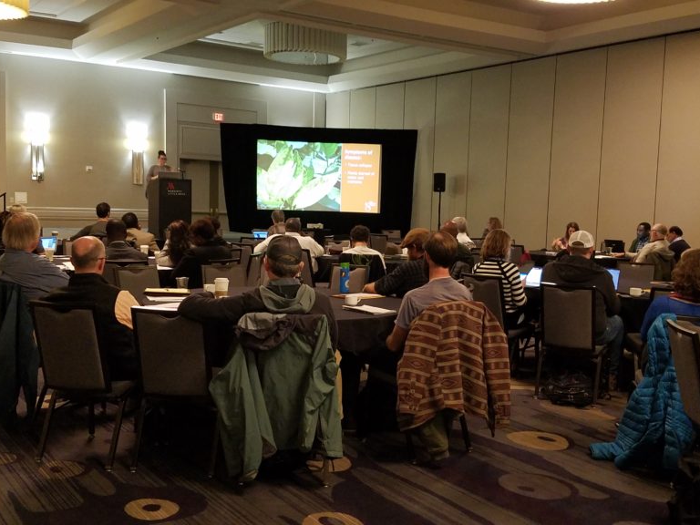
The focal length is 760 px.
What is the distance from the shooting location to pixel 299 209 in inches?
658

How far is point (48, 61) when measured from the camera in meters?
14.7

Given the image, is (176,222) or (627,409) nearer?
(627,409)

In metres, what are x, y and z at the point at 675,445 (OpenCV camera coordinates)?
(1.69, 0.95, 3.87)

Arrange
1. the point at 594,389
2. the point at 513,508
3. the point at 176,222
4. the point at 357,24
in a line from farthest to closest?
the point at 357,24 → the point at 176,222 → the point at 594,389 → the point at 513,508

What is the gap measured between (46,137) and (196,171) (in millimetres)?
3266

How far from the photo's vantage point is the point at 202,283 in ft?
21.7

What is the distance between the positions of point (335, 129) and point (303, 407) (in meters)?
13.2

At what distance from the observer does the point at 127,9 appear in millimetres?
11930

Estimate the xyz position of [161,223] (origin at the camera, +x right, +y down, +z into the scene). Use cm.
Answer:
(-321, -66, 1302)

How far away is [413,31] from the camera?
11431 millimetres

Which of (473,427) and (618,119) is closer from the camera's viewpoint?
(473,427)

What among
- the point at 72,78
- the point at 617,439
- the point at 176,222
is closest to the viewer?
the point at 617,439

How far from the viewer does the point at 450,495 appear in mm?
3819

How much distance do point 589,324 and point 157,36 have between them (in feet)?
31.3

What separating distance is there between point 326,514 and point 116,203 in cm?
1329

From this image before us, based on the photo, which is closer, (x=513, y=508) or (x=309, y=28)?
(x=513, y=508)

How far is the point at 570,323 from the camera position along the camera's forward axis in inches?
219

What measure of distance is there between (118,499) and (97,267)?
51.4 inches

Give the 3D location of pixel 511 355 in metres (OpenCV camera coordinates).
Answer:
(1.42, 0.82, 6.60)

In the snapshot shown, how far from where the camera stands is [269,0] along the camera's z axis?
33.0 feet

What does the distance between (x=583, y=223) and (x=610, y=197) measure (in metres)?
0.70

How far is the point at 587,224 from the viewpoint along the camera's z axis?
1298 cm
